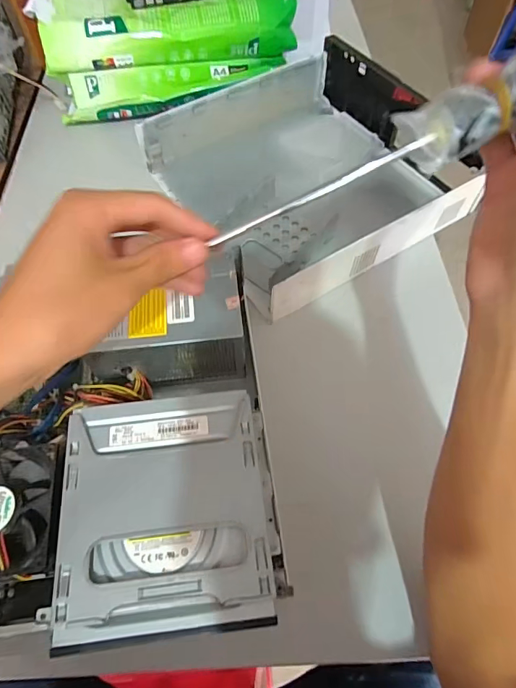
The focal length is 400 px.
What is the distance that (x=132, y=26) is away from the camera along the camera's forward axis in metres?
0.610

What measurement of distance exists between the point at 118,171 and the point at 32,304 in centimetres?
59.6

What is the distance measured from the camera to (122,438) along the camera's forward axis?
315 mm

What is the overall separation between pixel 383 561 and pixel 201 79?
0.711 m

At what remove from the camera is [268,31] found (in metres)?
0.646

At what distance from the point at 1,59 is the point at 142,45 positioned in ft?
0.708

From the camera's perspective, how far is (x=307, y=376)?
0.441 metres

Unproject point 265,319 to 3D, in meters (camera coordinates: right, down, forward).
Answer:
(0.008, -0.027, 0.473)

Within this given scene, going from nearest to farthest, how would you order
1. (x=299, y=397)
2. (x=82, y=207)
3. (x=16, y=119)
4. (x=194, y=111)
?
(x=82, y=207), (x=299, y=397), (x=194, y=111), (x=16, y=119)

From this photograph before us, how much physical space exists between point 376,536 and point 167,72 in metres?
0.707

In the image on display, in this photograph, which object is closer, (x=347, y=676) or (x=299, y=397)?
(x=299, y=397)

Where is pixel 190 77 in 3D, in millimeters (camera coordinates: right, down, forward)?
(-107, -418, 653)

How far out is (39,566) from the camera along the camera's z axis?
268 millimetres

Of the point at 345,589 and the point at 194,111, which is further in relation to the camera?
the point at 194,111

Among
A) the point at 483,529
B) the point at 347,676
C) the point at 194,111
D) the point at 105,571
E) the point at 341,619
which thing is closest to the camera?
the point at 483,529

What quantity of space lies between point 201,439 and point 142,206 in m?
0.176

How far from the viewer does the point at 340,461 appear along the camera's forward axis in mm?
389

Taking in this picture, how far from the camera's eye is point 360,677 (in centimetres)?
47.4

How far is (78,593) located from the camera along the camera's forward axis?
25.7 centimetres

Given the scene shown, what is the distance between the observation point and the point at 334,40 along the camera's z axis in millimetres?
639

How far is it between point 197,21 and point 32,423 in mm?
620

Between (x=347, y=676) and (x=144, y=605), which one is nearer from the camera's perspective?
(x=144, y=605)

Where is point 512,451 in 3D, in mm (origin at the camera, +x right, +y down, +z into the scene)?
(139, 60, 222)
